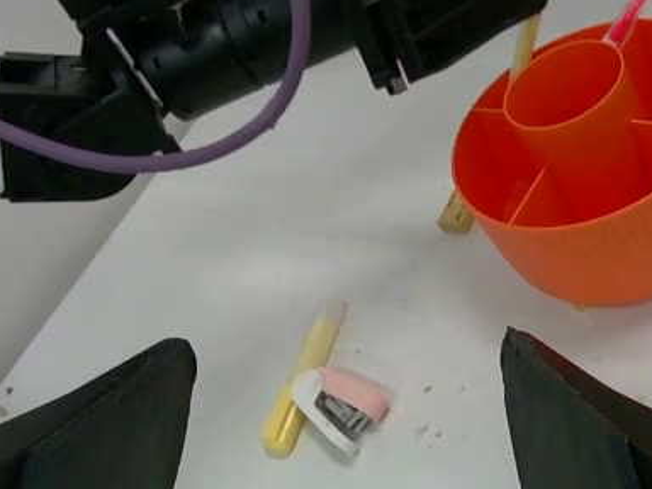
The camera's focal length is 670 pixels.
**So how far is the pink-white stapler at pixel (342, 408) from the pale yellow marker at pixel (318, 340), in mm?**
About 75 mm.

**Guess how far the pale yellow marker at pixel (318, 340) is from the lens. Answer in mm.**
About 485 mm.

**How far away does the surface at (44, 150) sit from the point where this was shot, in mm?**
About 304 mm.

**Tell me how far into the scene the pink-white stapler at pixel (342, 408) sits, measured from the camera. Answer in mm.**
About 419 mm.

